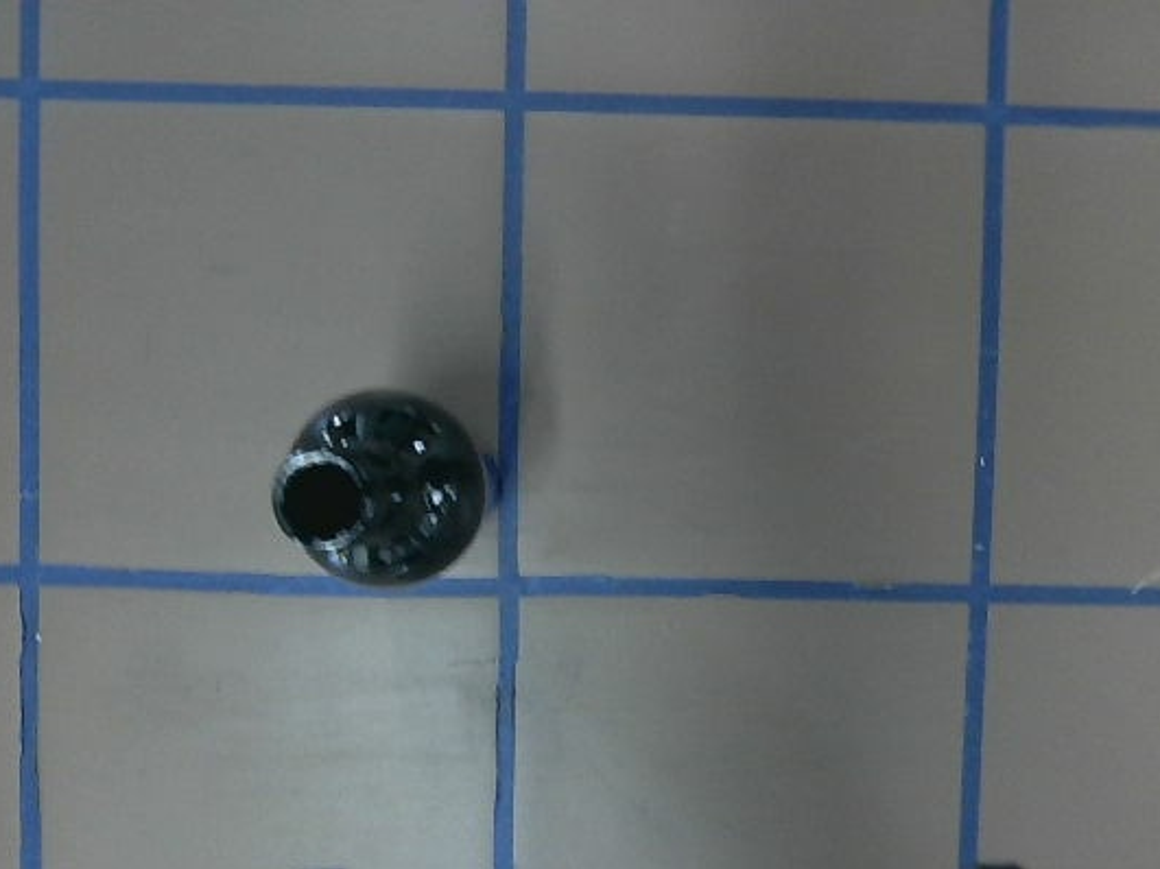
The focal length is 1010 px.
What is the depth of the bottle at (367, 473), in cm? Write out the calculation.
Real size: about 6.9 cm
Edge pixels: (312, 418), (453, 559)
Apparent size = sqrt((453 - 312)^2 + (559 - 418)^2) = 199 px
Depth = focal length * real size / apparent size = 1010 * 6.9 / 199 = 35.0 cm
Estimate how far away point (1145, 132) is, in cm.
50.4
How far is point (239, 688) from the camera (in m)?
0.513
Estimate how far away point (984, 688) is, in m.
0.519
